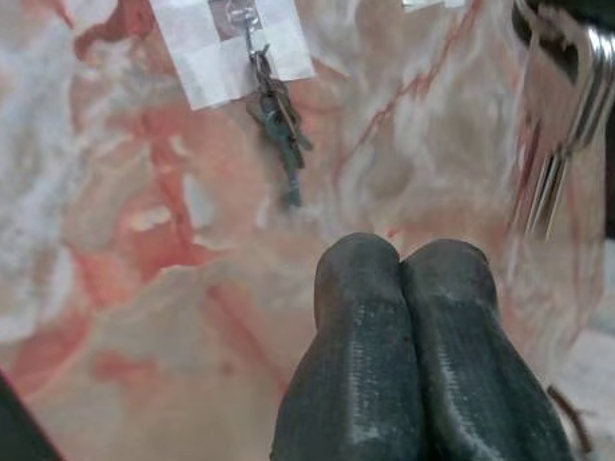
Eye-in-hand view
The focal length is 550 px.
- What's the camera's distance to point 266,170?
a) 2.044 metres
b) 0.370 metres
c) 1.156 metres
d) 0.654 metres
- b) 0.370 metres
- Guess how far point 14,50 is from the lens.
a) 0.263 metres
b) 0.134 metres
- a) 0.263 metres
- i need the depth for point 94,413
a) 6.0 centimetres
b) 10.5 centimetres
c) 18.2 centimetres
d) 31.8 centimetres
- d) 31.8 centimetres
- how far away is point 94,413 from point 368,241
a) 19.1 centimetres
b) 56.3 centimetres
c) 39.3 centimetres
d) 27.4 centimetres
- d) 27.4 centimetres
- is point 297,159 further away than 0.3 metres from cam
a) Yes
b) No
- a) Yes
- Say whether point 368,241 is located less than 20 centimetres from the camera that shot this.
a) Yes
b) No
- a) Yes
